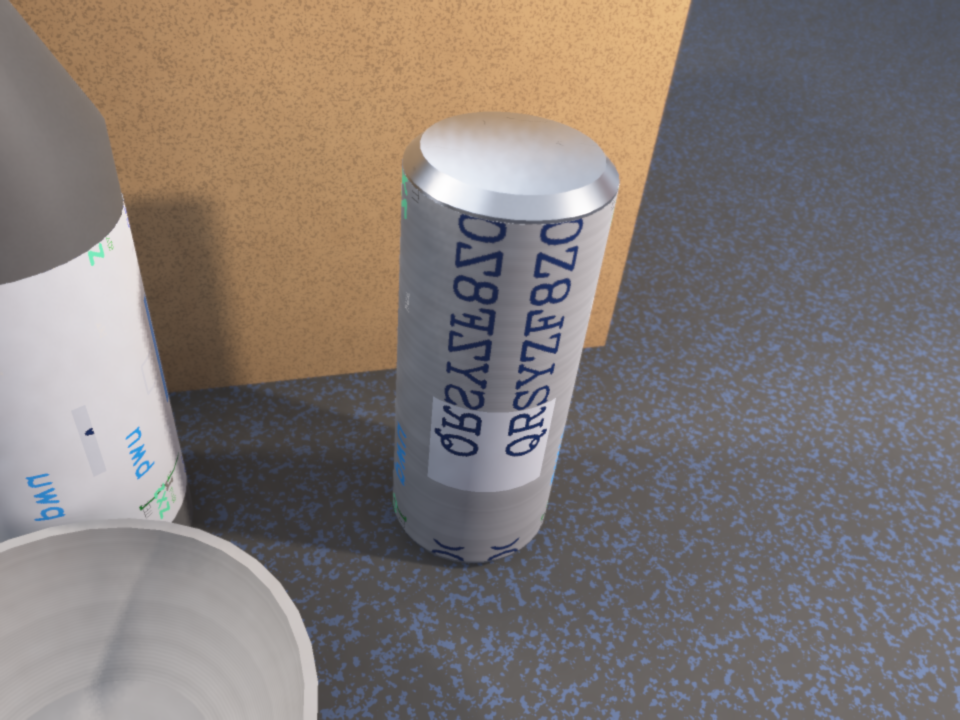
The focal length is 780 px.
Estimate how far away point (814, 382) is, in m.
0.343
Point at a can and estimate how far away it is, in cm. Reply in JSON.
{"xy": [491, 323], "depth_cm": 18.7}
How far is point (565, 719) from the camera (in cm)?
21.8
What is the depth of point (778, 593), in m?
0.257
